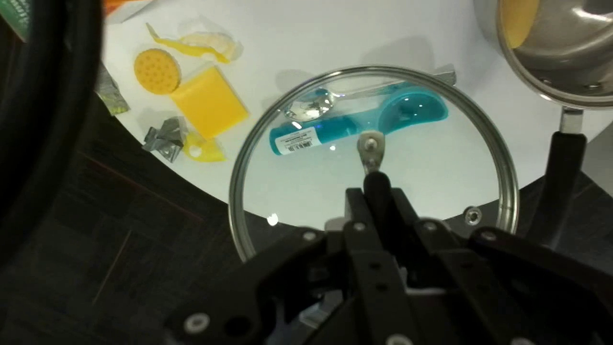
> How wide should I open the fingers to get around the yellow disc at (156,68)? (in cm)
5.0 cm
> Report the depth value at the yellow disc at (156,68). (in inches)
14.8 in
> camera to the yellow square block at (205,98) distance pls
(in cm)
38.6 cm
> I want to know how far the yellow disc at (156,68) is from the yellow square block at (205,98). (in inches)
2.3 in
